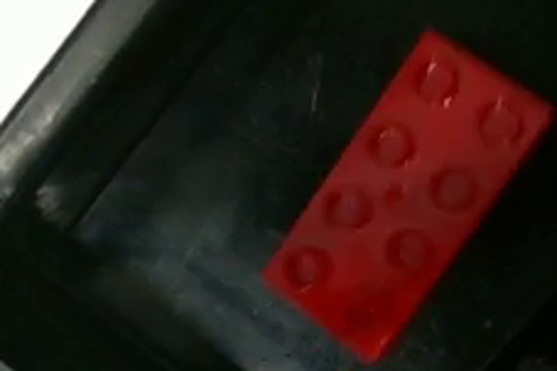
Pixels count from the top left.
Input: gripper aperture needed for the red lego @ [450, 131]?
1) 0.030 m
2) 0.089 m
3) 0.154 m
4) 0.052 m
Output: 1
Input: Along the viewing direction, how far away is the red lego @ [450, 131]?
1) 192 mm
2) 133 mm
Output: 1
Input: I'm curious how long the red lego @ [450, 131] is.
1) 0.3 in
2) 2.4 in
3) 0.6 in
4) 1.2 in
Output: 2
